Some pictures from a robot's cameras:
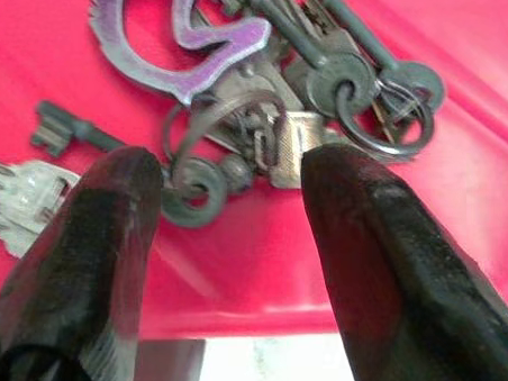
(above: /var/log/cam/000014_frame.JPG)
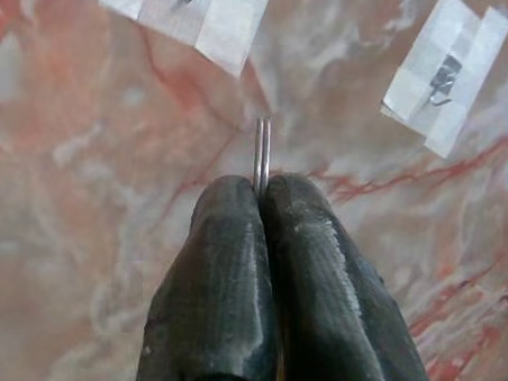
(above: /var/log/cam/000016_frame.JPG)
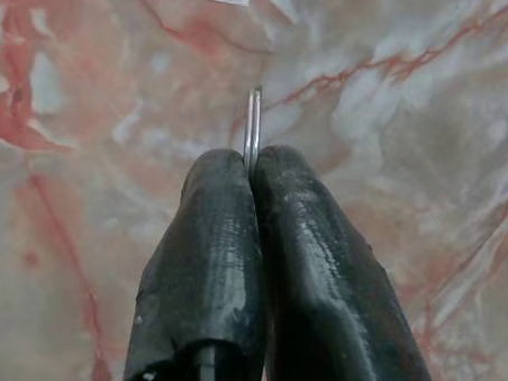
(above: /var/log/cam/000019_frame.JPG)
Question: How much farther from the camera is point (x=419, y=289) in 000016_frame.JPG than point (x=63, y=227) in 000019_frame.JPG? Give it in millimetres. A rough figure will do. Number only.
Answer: 199

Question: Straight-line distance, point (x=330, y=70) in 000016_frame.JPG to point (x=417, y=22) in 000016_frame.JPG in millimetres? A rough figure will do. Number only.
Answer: 76

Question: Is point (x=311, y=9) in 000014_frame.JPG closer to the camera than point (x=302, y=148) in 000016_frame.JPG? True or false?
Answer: True

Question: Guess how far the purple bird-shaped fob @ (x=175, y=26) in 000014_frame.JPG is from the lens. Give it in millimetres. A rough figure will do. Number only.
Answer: 134

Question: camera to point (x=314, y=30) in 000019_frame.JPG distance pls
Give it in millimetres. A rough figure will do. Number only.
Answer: 297

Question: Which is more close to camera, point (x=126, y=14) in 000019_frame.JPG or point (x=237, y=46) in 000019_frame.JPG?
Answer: point (x=126, y=14) in 000019_frame.JPG

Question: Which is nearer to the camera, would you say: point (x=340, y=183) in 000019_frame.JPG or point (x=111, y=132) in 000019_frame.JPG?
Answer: point (x=111, y=132) in 000019_frame.JPG

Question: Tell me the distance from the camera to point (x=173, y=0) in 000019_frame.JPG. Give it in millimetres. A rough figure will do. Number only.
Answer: 250

